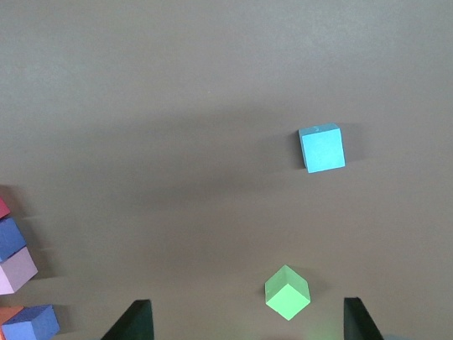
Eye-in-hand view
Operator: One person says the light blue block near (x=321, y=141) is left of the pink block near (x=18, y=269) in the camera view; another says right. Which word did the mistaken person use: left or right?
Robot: left
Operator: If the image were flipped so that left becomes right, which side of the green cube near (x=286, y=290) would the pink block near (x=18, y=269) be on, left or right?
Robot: right
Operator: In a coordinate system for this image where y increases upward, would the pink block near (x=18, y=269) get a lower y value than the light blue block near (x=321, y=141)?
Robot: yes
